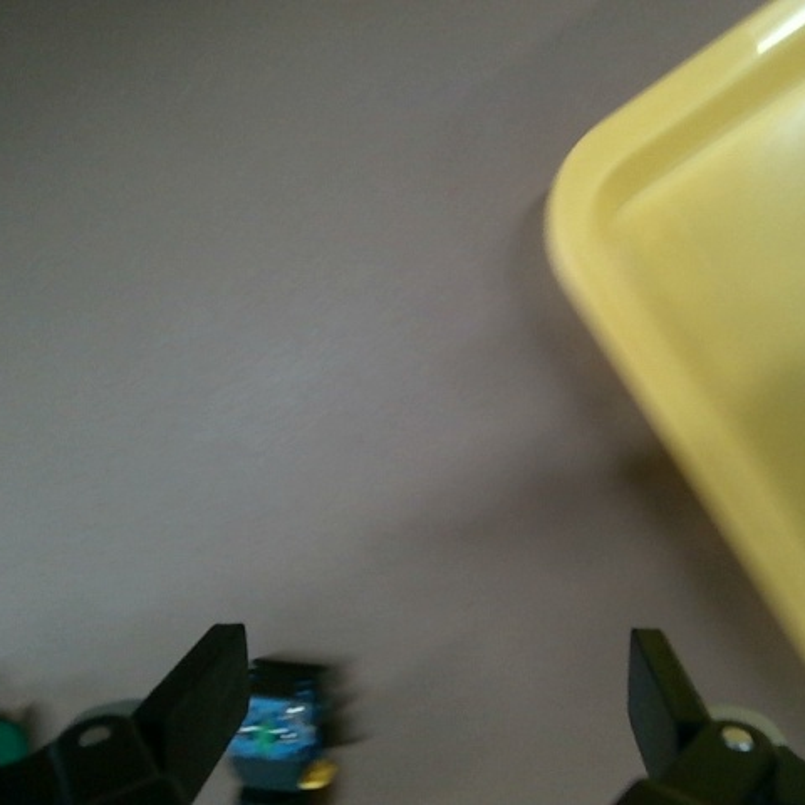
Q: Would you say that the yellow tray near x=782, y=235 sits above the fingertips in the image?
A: Yes.
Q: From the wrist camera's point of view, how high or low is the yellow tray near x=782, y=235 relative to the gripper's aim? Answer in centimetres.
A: Up by 11.3cm.
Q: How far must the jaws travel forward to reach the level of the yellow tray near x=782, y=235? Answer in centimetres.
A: 8.8cm.
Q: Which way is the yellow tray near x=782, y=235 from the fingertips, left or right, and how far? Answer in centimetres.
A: Right by 12.1cm.
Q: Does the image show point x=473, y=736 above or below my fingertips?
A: Below.
